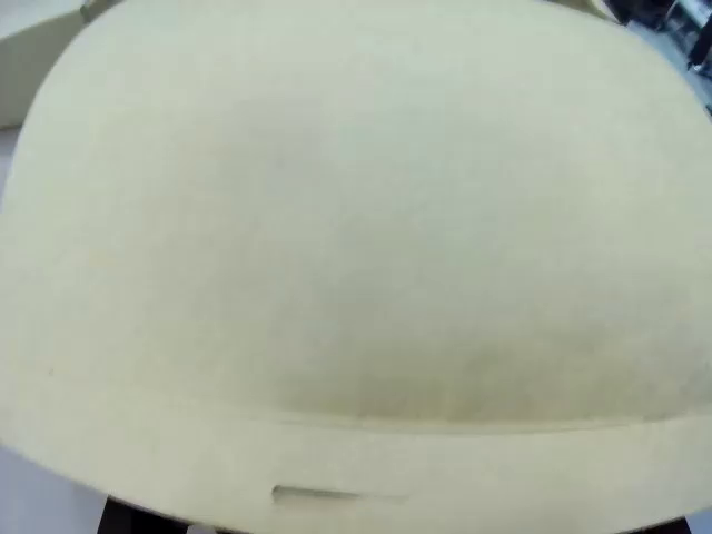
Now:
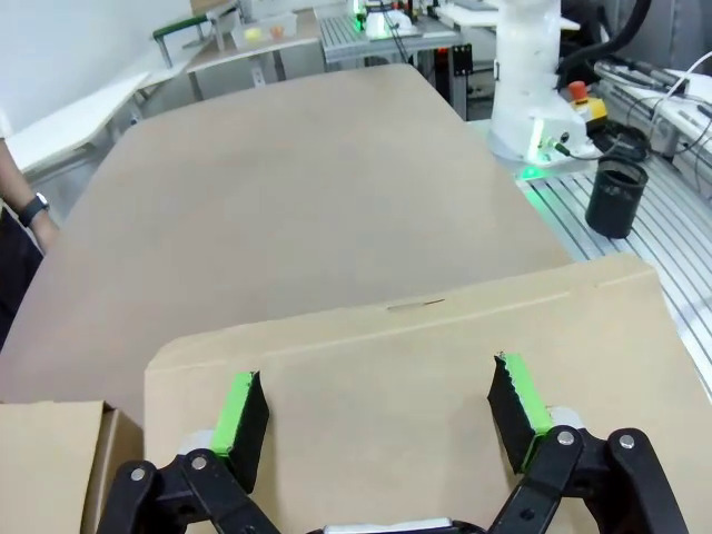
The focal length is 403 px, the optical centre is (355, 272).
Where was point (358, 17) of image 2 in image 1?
out of view
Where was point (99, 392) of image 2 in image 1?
out of view
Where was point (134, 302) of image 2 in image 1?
out of view
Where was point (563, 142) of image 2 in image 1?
out of view
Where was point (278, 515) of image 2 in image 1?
out of view
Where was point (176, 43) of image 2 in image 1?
out of view
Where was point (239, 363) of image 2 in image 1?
out of view
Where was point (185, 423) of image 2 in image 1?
out of view
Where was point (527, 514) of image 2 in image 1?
out of view
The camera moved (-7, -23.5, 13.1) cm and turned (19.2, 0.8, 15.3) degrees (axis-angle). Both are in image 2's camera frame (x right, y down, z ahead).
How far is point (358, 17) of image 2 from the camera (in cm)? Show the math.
Match in image 1: out of view, so can't triangulate
Estimated depth ~ 162.1 cm
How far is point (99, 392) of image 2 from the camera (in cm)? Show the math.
Match in image 1: out of view, so can't triangulate
Estimated depth ~ 27.3 cm
